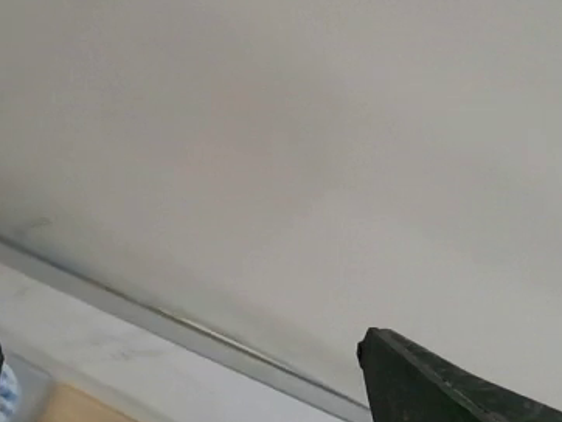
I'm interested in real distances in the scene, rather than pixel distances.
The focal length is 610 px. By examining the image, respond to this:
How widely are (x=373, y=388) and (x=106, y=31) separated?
268mm

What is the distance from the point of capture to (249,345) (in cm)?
56.2

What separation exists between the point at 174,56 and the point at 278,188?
0.356 ft

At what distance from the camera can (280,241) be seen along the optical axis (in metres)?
0.439

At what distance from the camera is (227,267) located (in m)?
0.479

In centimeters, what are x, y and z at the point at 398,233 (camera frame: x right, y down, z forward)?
(7.4, 1.5, 40.5)

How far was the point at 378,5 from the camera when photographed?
0.296 m

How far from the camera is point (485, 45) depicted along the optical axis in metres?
0.300

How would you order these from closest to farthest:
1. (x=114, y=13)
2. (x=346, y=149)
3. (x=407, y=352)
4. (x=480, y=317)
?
(x=407, y=352) < (x=114, y=13) < (x=346, y=149) < (x=480, y=317)

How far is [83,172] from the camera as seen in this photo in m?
0.433

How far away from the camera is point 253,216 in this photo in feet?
1.399

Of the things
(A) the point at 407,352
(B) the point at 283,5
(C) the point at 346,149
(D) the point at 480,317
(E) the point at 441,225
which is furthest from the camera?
(D) the point at 480,317

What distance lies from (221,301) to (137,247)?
0.288 ft

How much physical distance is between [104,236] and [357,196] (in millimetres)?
218

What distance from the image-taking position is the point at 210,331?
0.556m

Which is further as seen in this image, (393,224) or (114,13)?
(393,224)

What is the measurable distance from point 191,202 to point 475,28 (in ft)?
0.708

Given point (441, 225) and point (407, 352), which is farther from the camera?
point (441, 225)

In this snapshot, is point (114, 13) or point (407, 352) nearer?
point (407, 352)

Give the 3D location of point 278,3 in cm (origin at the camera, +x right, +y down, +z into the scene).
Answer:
(-0.2, -9.9, 30.5)

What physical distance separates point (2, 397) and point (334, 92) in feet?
0.896

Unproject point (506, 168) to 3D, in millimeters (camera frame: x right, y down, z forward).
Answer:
(120, -22, 348)

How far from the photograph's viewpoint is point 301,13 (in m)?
0.306
